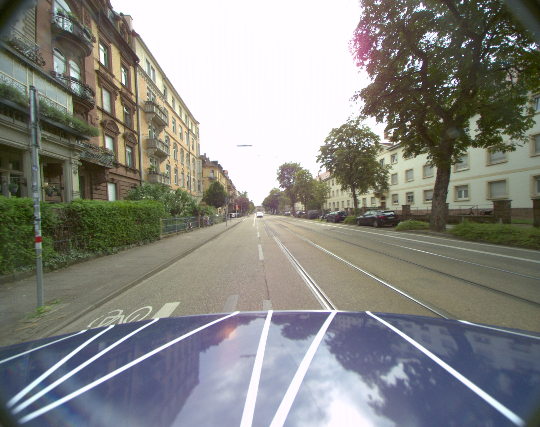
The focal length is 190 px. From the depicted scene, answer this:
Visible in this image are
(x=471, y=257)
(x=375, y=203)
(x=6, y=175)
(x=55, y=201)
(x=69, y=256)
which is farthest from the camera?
(x=375, y=203)

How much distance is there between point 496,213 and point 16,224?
2068 cm

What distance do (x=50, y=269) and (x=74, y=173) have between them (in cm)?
763

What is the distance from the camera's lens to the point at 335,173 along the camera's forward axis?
73.8 feet

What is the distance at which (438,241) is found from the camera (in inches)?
356

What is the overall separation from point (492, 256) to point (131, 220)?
13.4 metres

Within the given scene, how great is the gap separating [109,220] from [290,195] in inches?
1879

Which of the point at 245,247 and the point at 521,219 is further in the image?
the point at 521,219

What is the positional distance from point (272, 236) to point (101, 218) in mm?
8688

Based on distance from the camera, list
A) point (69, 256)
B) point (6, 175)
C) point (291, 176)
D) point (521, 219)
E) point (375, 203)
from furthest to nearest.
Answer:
point (291, 176)
point (375, 203)
point (521, 219)
point (6, 175)
point (69, 256)

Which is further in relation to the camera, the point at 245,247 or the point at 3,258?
the point at 245,247

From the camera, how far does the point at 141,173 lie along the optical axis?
19.1 meters

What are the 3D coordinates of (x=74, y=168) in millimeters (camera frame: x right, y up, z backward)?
(-10389, 2487, -10017)

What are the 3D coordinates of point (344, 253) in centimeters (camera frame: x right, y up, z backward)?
(272, -141, -702)

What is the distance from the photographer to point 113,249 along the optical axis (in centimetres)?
727

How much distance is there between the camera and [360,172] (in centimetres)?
1850

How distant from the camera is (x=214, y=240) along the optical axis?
12.4 m

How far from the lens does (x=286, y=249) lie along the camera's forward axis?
830 cm

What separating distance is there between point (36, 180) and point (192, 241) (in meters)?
7.01

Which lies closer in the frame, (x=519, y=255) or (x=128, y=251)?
(x=519, y=255)

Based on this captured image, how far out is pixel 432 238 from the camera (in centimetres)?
988

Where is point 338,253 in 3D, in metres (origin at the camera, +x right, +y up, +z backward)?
(2.51, -1.40, -7.04)

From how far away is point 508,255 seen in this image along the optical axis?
244 inches
